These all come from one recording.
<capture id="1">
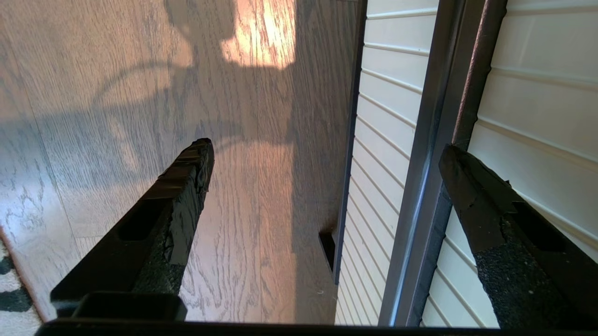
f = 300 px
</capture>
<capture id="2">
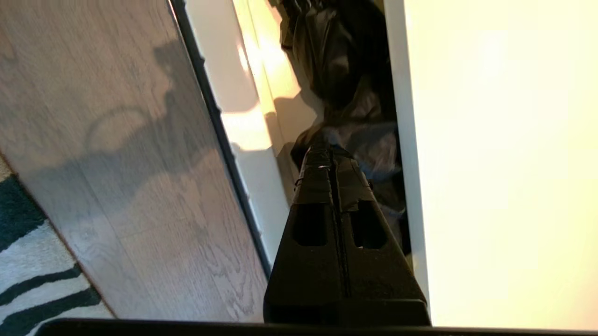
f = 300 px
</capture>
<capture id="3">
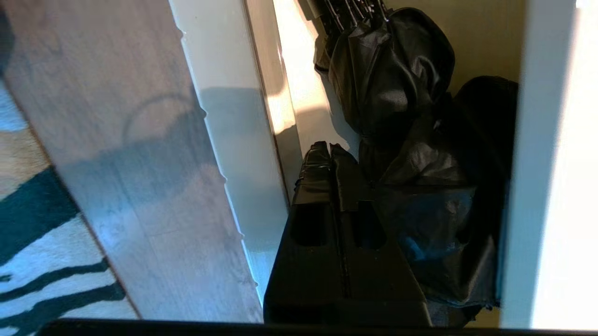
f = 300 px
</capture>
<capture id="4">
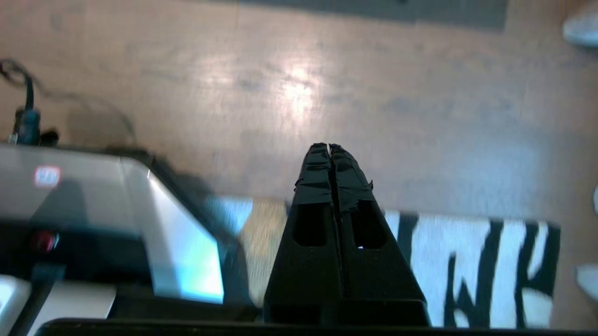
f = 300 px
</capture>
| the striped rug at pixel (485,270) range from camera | 65 cm |
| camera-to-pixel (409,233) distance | 64 cm |
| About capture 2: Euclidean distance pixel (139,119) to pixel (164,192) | 14 cm |
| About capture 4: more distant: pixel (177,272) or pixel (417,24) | Pixel (417,24) |
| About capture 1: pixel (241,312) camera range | 53 cm |
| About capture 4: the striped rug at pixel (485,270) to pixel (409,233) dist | 19 cm |
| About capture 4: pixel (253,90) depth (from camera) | 63 cm |
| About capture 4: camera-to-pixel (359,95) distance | 63 cm |
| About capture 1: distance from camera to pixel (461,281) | 14 cm |
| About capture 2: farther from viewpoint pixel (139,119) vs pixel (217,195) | Pixel (217,195) |
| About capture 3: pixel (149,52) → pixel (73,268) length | 42 cm |
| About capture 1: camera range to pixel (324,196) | 46 cm |
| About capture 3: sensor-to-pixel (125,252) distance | 56 cm |
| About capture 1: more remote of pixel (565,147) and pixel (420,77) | Pixel (420,77) |
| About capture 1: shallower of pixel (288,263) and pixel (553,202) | Pixel (553,202) |
